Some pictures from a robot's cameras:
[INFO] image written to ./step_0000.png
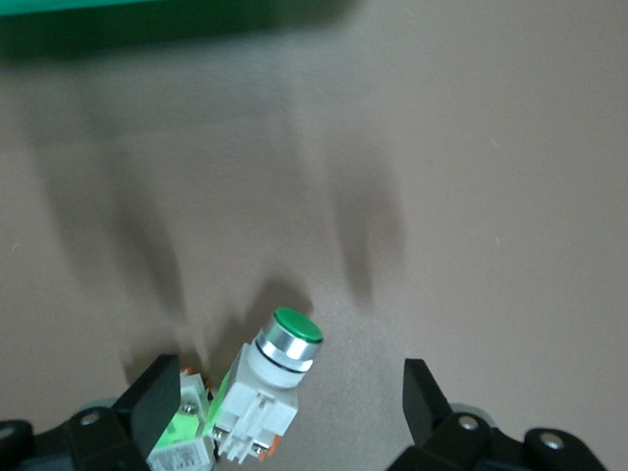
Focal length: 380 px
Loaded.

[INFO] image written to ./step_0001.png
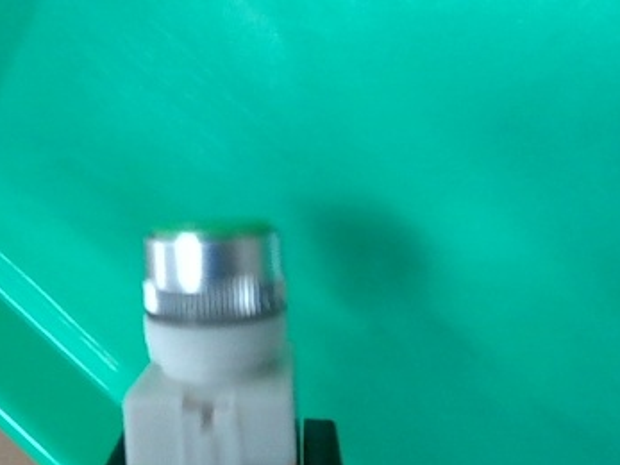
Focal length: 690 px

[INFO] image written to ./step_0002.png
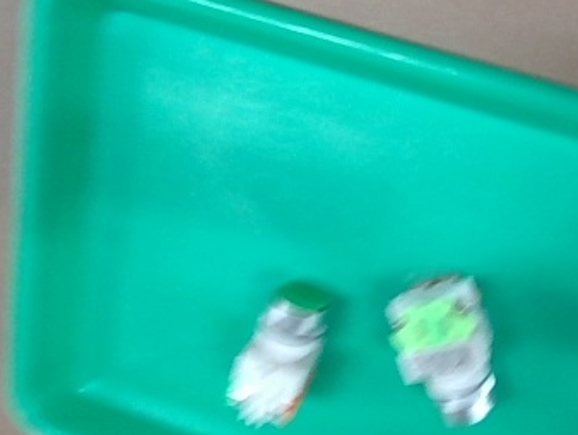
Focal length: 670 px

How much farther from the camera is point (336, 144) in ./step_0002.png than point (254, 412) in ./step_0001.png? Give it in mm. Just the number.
181
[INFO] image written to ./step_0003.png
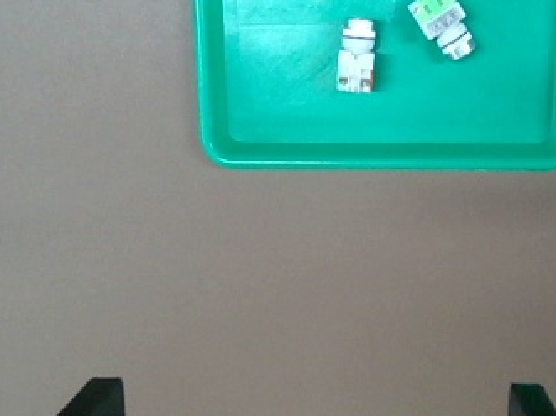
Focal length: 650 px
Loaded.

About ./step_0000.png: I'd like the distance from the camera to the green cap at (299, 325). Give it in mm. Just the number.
170
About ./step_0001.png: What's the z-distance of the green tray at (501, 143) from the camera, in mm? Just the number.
171
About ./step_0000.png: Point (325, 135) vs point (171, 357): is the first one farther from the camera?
Yep.
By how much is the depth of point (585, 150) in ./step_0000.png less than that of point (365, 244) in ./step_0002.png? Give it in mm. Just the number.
127
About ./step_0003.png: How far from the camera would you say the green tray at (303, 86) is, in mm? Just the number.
592
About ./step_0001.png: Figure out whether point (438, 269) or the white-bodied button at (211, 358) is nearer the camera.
white-bodied button at (211, 358)
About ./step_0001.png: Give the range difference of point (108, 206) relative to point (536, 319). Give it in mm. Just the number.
33
